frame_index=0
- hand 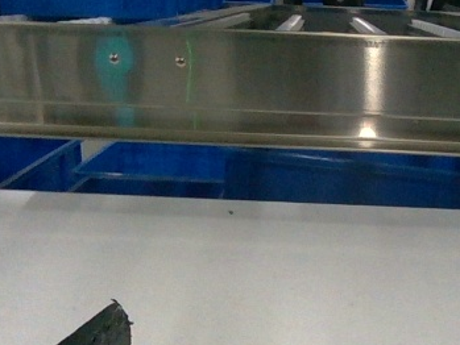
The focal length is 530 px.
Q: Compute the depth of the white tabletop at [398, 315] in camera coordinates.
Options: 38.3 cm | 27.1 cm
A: 38.3 cm
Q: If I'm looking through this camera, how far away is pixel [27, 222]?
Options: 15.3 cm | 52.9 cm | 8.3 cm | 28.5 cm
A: 52.9 cm
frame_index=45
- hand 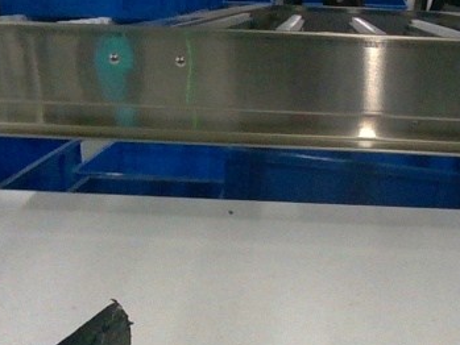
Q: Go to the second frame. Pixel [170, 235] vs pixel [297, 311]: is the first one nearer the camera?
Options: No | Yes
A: No
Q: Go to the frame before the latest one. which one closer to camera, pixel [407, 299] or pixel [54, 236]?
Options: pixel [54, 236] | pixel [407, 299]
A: pixel [407, 299]
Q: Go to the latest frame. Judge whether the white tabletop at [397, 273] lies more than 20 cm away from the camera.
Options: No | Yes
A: Yes
